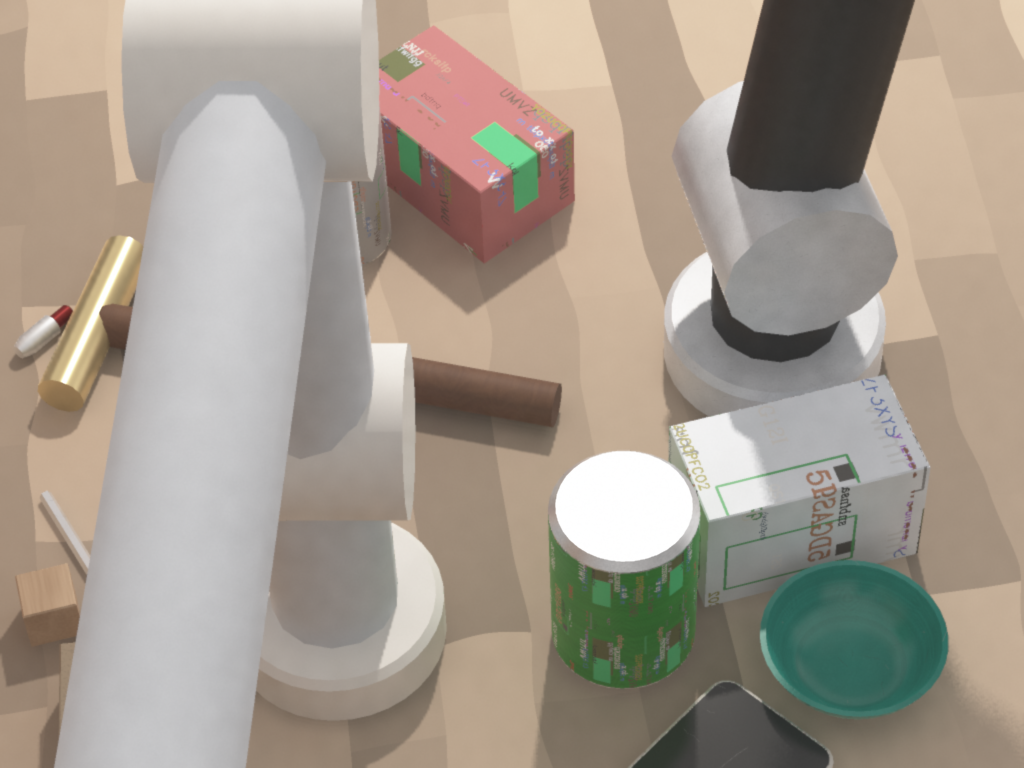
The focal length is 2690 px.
which farther the box near [470, 145] vs the can near [623, 568]:
box
the bowl near [854, 639] width (real) (centimetres):
9
the can near [623, 568] real width (centimetres):
7
sensor-to-bowl near [854, 639] distance (centimetres):
138
